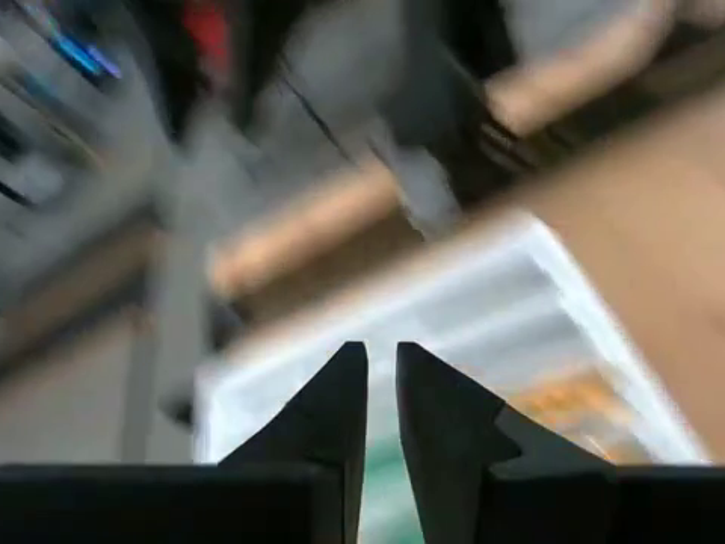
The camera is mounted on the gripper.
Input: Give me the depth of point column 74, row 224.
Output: ~347.2 centimetres
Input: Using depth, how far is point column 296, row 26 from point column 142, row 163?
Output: ~360.7 centimetres
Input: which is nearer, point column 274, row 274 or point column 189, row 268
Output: Point column 274, row 274
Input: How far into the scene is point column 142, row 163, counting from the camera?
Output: ~342.7 centimetres
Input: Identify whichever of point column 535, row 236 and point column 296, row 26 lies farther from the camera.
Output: Point column 535, row 236
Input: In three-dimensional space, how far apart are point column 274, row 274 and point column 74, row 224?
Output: ~347.0 centimetres
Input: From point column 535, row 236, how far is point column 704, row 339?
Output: ~15.1 centimetres
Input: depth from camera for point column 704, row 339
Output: ~36.8 centimetres
